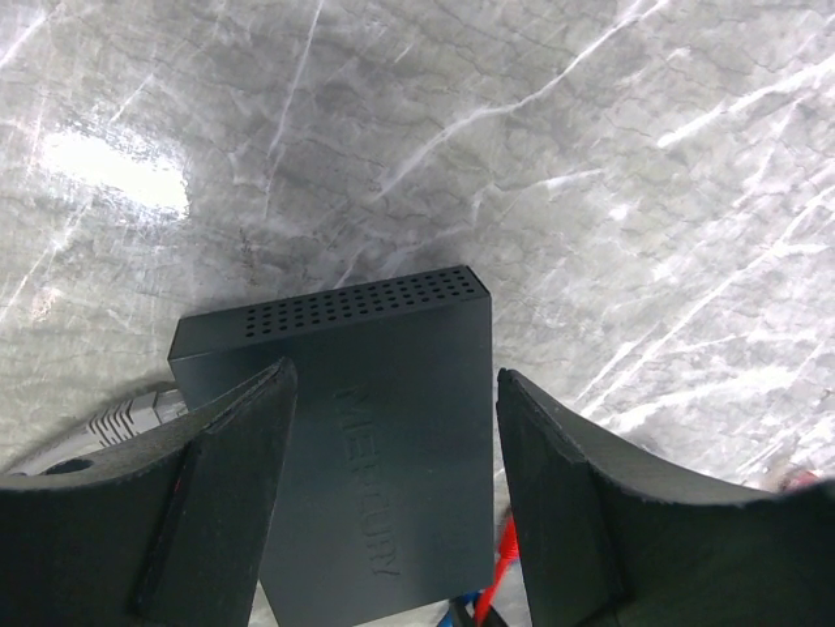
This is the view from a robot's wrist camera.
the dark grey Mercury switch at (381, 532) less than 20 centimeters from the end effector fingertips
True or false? True
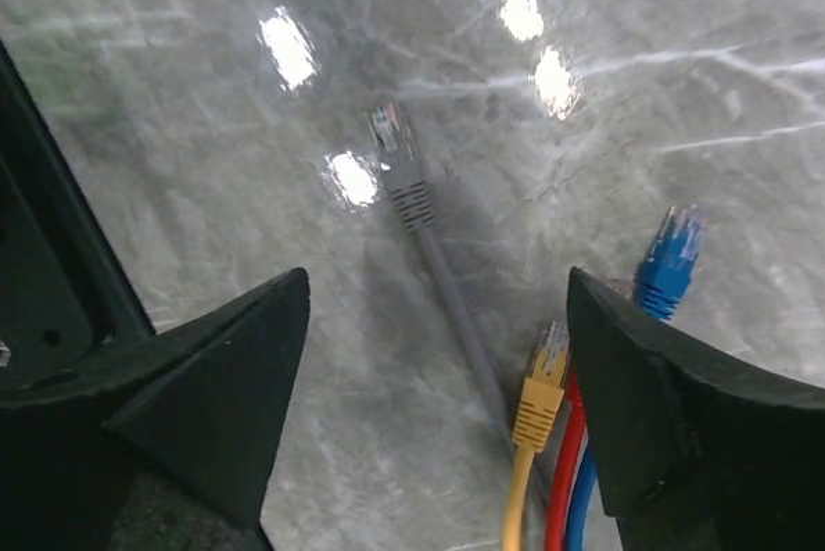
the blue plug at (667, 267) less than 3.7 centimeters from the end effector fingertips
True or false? False
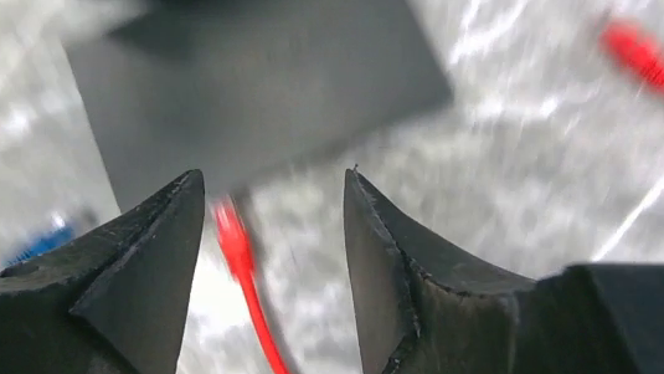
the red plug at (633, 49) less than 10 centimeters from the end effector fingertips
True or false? False
